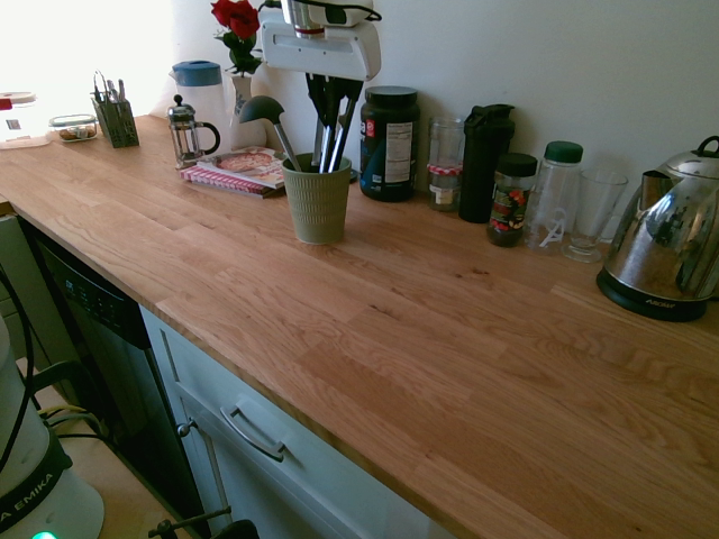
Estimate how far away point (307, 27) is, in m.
0.635
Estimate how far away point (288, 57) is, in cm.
70.0
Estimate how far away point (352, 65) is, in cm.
65.4
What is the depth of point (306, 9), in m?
0.606
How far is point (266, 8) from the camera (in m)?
0.675
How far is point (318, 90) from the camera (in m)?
0.721
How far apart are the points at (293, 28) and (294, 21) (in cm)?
3.9
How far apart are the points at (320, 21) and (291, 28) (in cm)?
7.1
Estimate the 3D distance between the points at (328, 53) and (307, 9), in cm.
6.8
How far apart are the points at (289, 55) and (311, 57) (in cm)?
4.3
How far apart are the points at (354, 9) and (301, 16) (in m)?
0.076
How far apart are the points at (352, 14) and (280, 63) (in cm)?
17.0
